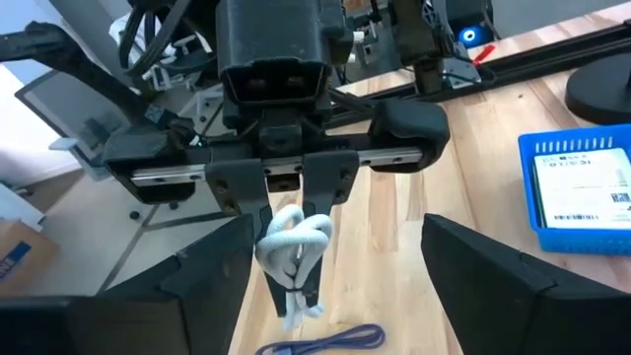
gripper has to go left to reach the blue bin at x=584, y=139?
no

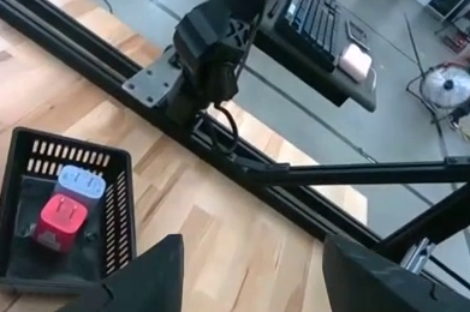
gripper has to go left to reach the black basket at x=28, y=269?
yes

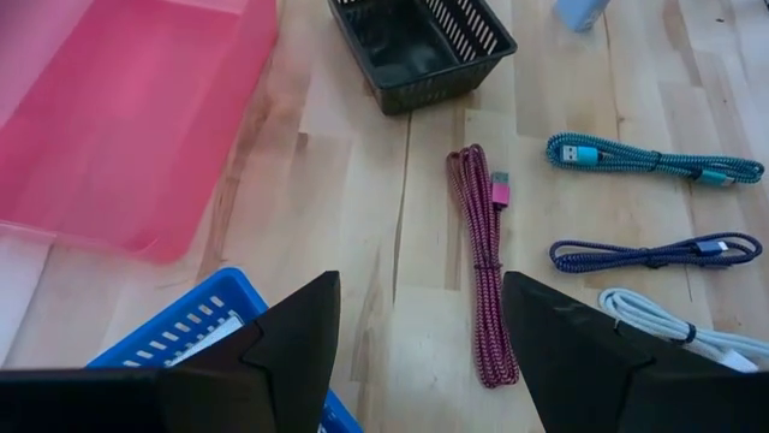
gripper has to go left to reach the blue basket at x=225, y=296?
yes

